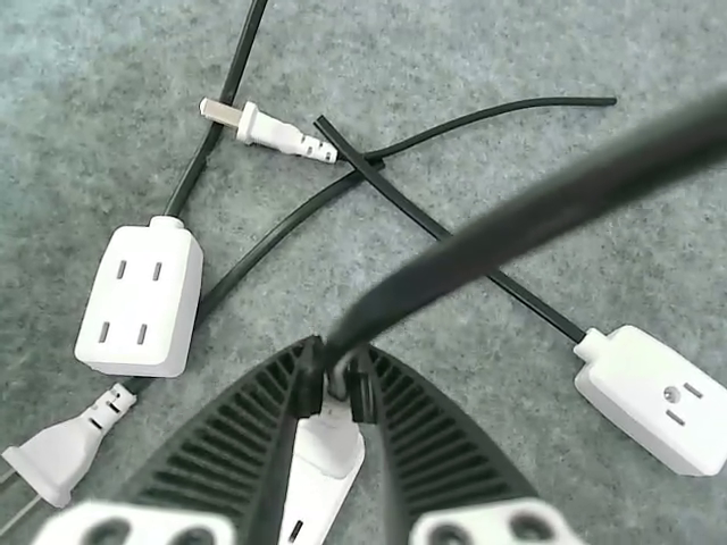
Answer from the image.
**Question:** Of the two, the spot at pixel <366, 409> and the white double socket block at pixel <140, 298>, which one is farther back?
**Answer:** white double socket block at pixel <140, 298>

